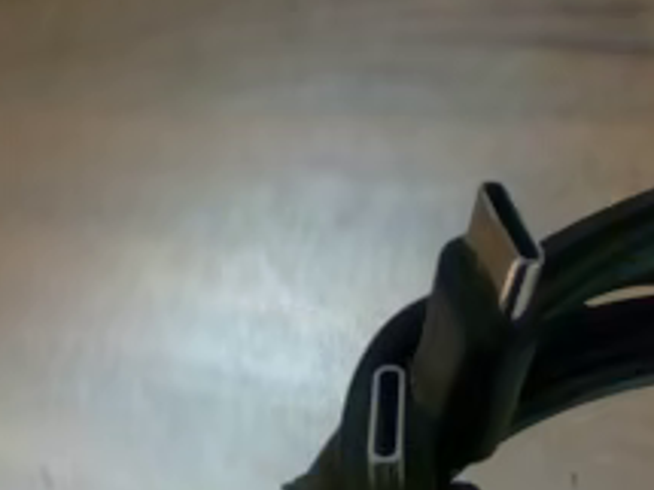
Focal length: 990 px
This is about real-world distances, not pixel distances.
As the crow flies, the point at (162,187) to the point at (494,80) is thirteen centimetres.
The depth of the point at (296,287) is thirty-one centimetres.
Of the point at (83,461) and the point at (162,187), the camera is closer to the point at (162,187).
